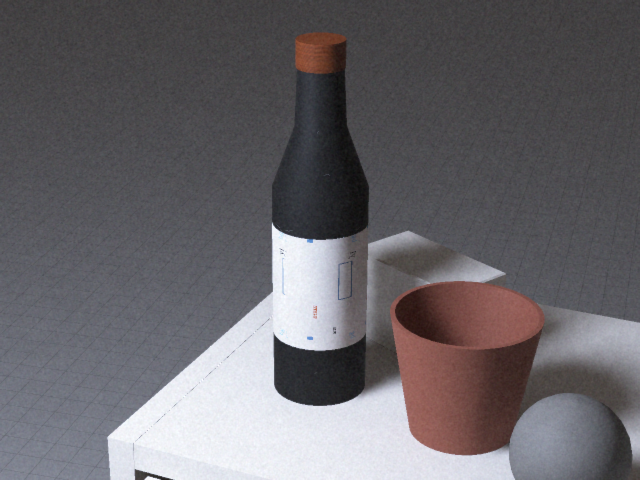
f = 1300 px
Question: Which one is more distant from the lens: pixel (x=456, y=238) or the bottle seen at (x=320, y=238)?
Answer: Pixel (x=456, y=238)

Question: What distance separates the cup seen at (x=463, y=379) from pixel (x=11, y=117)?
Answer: 1.76 m

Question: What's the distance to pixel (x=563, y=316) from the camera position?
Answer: 0.95 m

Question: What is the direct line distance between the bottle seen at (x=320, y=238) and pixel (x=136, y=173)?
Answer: 1.34 m

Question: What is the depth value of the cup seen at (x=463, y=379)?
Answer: 0.74 m

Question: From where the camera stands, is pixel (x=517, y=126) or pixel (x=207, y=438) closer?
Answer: Pixel (x=207, y=438)

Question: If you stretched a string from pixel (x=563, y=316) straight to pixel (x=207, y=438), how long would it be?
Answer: 0.30 m

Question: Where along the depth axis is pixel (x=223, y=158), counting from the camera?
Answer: 2.15 m

